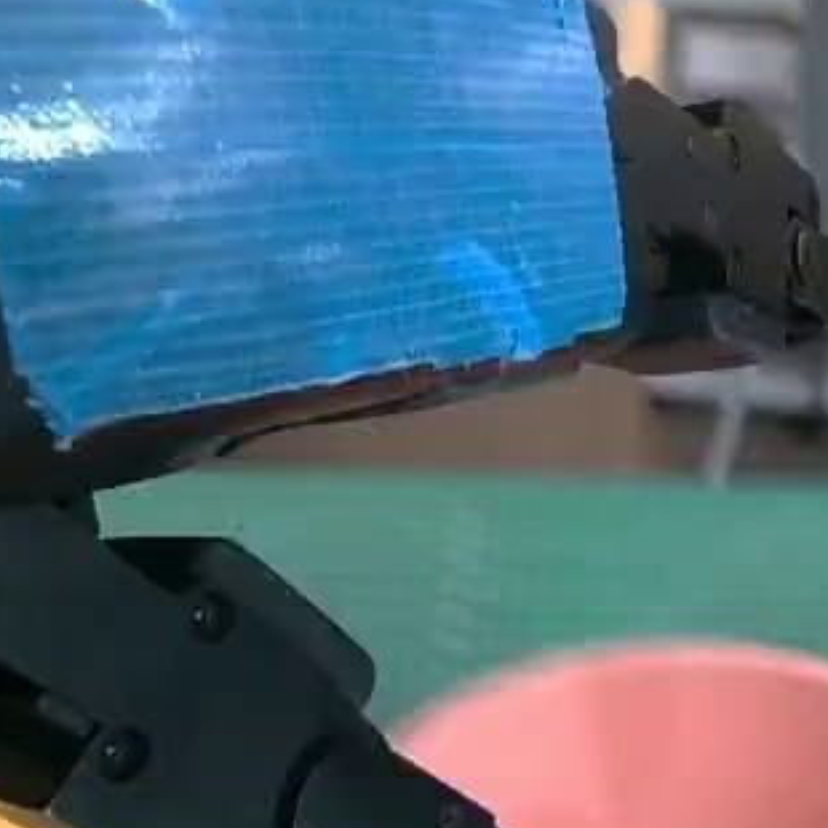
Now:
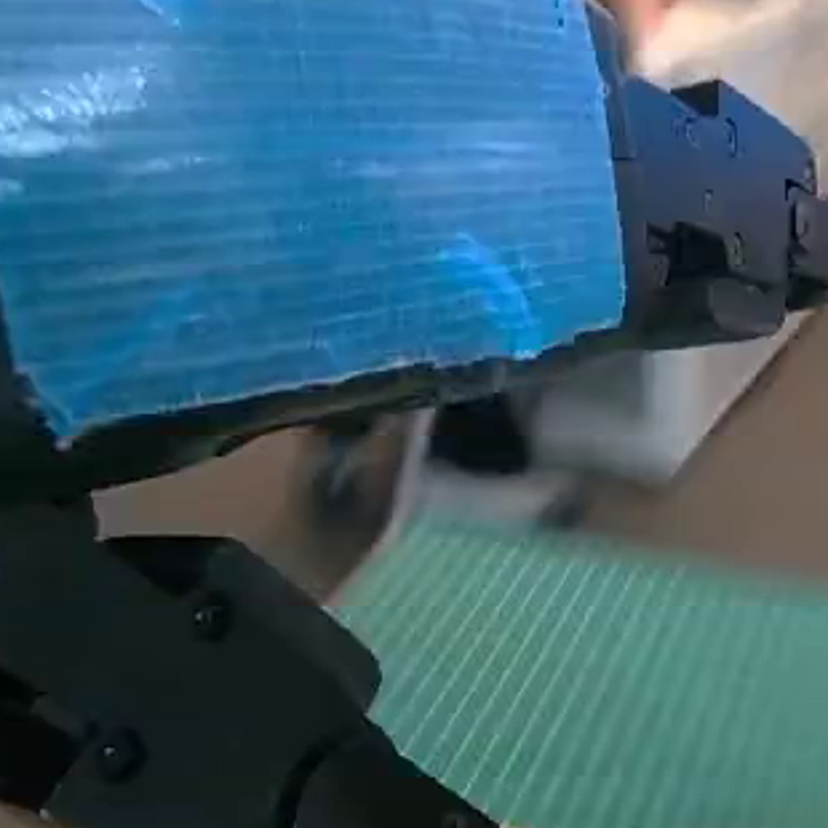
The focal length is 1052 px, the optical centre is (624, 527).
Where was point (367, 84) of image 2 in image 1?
on the gripper
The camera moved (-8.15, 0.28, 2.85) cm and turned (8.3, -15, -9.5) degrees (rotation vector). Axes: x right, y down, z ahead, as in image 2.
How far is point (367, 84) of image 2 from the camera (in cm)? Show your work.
Same point in image 1: it moves with the camera, so can't triangulate
Estimated depth ≈ 6.5 cm
